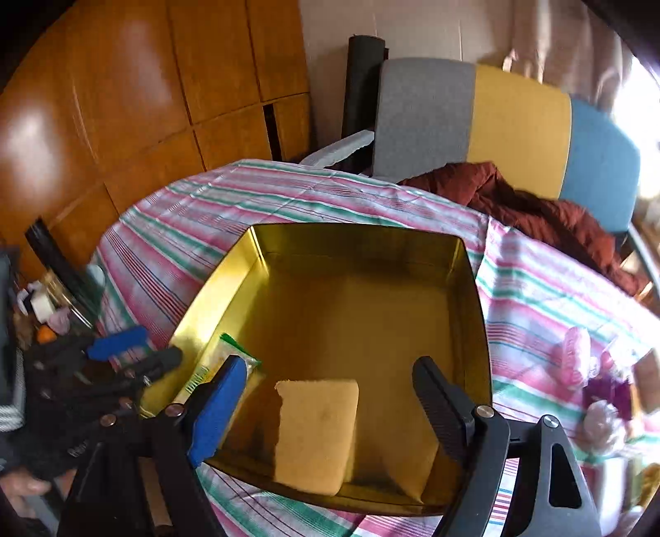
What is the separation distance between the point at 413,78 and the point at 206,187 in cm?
83.7

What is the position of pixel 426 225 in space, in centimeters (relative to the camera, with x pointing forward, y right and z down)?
(37.2, 15.5, -10.0)

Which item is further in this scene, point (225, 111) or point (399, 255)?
point (225, 111)

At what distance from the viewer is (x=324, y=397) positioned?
0.160 m

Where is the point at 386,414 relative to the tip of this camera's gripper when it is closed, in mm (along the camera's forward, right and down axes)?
(70, 50, 73)

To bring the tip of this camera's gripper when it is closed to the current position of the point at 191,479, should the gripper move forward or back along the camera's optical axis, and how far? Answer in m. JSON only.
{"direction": "back", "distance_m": 0.084}

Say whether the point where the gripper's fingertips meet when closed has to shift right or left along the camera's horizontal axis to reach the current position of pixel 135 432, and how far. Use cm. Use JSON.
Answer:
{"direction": "left", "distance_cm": 7.0}

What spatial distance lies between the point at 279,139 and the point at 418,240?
1.089 metres

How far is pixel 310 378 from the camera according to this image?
23.0 centimetres

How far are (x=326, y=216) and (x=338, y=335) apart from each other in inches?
9.17

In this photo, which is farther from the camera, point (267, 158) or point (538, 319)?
point (267, 158)

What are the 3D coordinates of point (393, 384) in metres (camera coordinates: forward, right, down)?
(0.217, 0.060, 0.087)

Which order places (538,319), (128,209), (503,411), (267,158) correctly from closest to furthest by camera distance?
1. (503,411)
2. (538,319)
3. (128,209)
4. (267,158)

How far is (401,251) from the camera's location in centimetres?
30.5

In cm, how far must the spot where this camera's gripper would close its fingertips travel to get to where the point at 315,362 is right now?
11.8

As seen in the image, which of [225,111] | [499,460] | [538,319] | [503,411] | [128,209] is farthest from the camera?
[225,111]

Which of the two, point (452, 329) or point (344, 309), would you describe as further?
point (344, 309)

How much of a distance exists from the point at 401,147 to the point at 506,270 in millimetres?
766

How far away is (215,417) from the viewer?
8.0cm

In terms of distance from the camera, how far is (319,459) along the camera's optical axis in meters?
0.130

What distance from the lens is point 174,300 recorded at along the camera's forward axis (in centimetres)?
32.0

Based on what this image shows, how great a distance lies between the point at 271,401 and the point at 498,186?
621mm

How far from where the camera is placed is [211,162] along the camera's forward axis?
2.822 feet

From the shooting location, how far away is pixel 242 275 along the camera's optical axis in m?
0.326

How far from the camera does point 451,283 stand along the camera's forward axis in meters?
0.284

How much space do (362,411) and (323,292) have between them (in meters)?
0.146

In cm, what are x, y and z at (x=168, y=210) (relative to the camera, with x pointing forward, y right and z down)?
(55.0, -42.1, -20.6)
